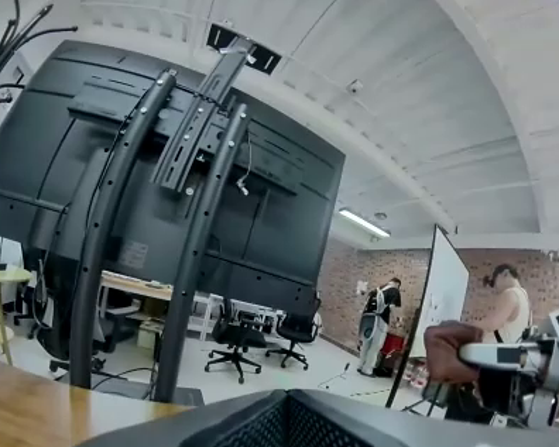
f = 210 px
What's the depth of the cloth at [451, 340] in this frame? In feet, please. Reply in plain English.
From the look of it, the cloth at [451, 340] is 0.6 ft from the camera.

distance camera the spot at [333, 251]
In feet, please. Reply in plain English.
From the viewpoint of this photo, the spot at [333, 251] is 15.6 ft away.

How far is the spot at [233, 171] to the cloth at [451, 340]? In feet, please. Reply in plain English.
The vector from the spot at [233, 171] to the cloth at [451, 340] has a length of 1.9 ft.

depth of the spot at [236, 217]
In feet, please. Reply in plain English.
The image puts the spot at [236, 217] at a depth of 2.0 ft.

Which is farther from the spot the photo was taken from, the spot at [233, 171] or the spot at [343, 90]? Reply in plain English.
Depth comparison of the spot at [233, 171] and the spot at [343, 90]: the farther is the spot at [343, 90].

